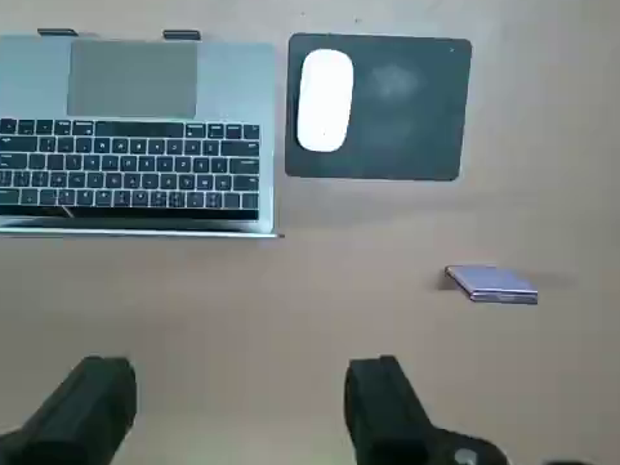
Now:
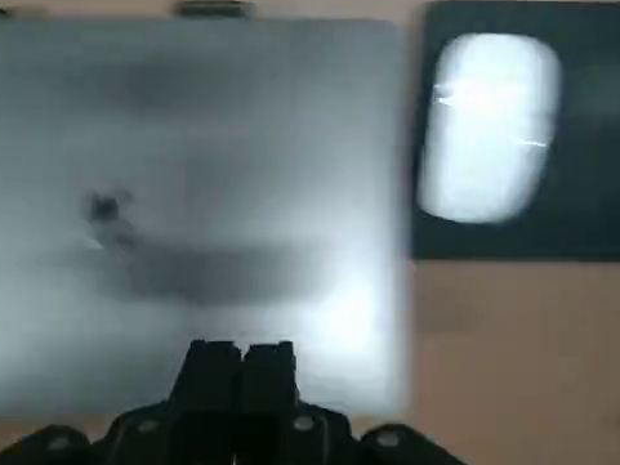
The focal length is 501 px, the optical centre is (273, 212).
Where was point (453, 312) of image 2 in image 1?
[314, 207]
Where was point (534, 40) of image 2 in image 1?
[341, 53]
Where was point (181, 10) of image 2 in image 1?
[164, 35]
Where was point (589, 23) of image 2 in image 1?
[371, 47]
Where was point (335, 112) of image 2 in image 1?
[238, 85]
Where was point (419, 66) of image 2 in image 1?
[286, 67]
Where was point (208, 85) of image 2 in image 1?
[176, 71]
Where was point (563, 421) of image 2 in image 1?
[387, 281]
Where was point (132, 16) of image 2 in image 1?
[139, 38]
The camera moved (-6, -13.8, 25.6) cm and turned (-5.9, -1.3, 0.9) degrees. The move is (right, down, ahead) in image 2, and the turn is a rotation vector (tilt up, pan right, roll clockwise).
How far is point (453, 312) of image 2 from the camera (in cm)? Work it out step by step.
Same point in image 1: (314, 207)
Lens distortion: small
Without the rotation = (314, 207) rotated by (5.9, 1.3, -0.9) degrees = (325, 154)
Disparity in y = 154 - 312 = -158 px
Pixels from centre = 154 - 212 = -58 px
Depth = (focal length × move down - pixels from centre × move ahead) / disparity = (501 × (-13.8) - (-58) × 25.6) / (-158) = (-6913.8 - (-1484.8)) / (-158) = -5429 / (-158) = 34.4 cm
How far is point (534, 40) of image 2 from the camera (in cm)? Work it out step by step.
Same point in image 1: (341, 53)
Lens distortion: small
Without the rotation = (341, 53) rotated by (5.9, 1.3, -0.9) degrees = (353, -8)
Disparity in x = 353 - 534 = -181 px
Pixels from centre = 353 - 273 = 80 px
Depth = (focal length × move right - pixels from centre × move ahead) / disparity = (501 × (-6) - 80 × 25.6) / (-181) = (-3006 - 2048) / (-181) = -5054 / (-181) = 27.9 cm
